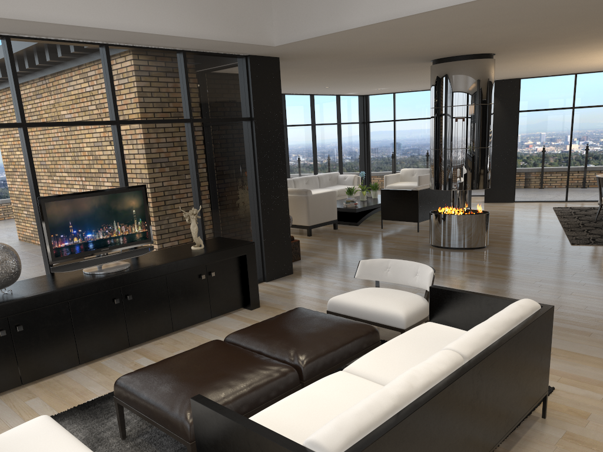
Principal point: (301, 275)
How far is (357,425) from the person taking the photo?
188cm

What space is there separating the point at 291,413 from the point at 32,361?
2645 mm

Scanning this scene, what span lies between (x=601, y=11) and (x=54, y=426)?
18.1 ft

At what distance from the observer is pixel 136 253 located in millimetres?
4899

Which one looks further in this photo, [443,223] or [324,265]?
[443,223]

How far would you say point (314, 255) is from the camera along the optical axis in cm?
802

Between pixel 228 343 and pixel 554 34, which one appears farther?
pixel 554 34

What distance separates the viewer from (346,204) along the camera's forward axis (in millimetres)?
10480

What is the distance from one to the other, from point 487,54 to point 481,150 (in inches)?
50.3

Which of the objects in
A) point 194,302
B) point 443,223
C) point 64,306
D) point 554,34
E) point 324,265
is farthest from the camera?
point 443,223

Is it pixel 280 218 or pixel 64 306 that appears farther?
pixel 280 218

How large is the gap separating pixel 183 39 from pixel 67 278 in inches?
96.6

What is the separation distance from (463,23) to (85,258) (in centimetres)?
411

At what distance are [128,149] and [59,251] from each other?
1.37 m

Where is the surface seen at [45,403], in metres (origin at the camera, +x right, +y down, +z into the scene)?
(-1.90, 0.95, 3.85)

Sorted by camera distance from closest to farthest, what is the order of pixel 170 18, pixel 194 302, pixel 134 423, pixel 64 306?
pixel 134 423
pixel 64 306
pixel 170 18
pixel 194 302

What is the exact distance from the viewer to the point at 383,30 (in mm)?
5007

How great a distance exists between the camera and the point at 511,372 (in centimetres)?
273

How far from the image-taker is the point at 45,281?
4392 millimetres

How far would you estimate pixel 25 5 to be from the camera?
12.4 feet

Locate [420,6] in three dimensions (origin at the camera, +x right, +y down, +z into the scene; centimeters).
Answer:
(99, -225, 433)

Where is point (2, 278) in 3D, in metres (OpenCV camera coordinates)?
(-2.25, 0.02, 3.91)

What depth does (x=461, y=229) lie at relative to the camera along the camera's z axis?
25.4ft
